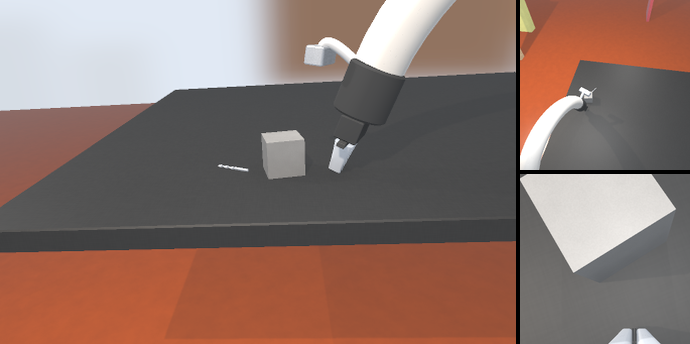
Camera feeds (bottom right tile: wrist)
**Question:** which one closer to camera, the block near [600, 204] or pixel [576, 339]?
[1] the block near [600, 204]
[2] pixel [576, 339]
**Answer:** [1] the block near [600, 204]

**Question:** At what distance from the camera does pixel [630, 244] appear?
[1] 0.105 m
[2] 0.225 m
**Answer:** [1] 0.105 m

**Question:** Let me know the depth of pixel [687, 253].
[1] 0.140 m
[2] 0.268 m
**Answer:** [1] 0.140 m

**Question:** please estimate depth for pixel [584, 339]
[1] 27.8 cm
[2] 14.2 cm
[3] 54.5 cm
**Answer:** [2] 14.2 cm

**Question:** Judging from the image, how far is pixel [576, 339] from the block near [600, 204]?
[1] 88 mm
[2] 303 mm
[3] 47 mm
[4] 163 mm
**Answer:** [1] 88 mm

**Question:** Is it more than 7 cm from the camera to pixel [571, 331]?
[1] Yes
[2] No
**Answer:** [1] Yes

